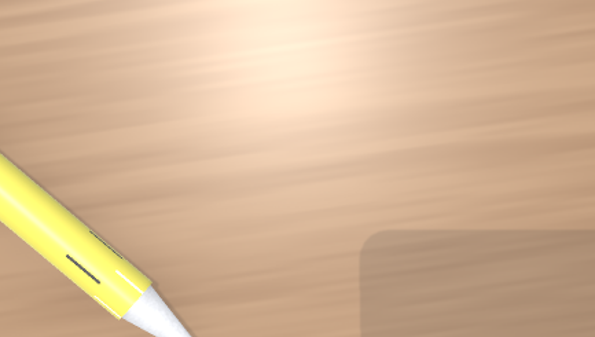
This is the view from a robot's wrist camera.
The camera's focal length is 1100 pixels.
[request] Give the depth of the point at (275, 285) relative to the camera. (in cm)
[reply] 24.7 centimetres
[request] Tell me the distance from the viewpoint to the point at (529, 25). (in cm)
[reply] 23.6 centimetres
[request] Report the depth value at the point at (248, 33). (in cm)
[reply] 23.9 centimetres
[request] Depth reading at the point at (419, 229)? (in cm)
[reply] 24.3 centimetres
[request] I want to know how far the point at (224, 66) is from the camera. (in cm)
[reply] 24.1 centimetres
